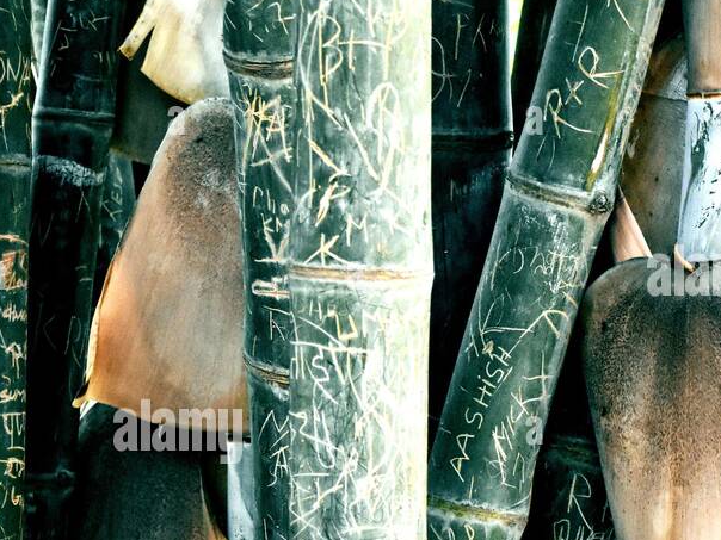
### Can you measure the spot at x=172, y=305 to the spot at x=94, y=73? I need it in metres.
0.29

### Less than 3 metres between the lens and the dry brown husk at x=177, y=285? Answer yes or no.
Yes

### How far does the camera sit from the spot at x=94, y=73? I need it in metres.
2.11

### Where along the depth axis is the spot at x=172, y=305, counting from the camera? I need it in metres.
1.91

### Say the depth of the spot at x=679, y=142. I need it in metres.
1.99

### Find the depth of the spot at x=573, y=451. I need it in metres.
2.01

